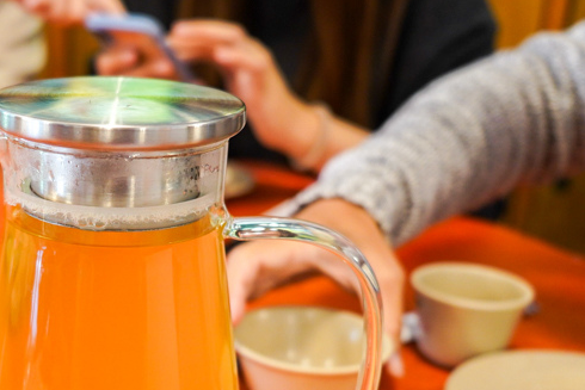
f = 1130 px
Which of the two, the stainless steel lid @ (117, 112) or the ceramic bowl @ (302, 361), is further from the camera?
It would be the ceramic bowl.
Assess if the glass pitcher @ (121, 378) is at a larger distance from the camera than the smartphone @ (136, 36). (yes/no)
No.
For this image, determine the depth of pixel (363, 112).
It's roughly 130.2 cm from the lens.
